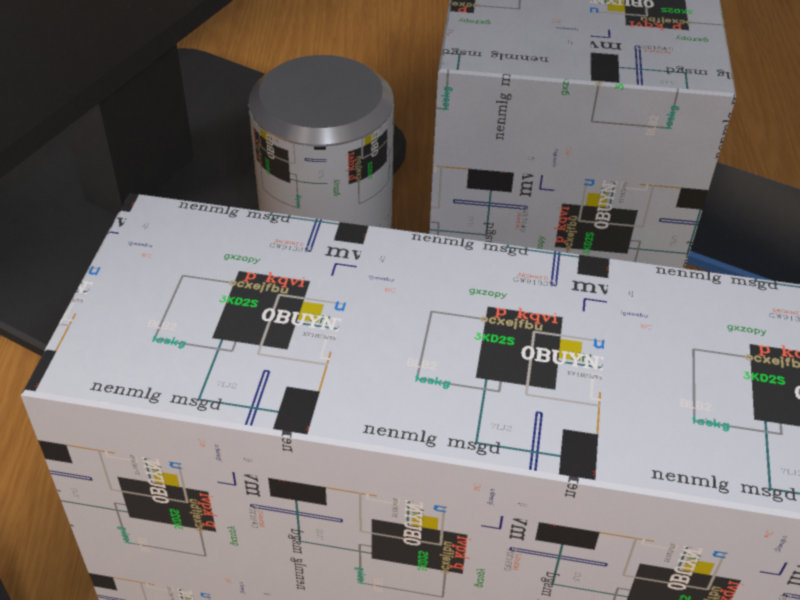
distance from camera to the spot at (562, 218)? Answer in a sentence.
I'd estimate 366 mm.

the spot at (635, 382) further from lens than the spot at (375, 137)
no

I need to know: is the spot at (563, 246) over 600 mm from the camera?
no

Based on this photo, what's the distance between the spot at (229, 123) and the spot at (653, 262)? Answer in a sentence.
That's roughly 282 mm.

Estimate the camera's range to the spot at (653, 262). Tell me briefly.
Close to 376 mm.

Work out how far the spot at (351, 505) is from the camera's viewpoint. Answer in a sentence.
I'd estimate 211 mm.

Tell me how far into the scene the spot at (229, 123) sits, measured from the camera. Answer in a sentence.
That's 577 mm.

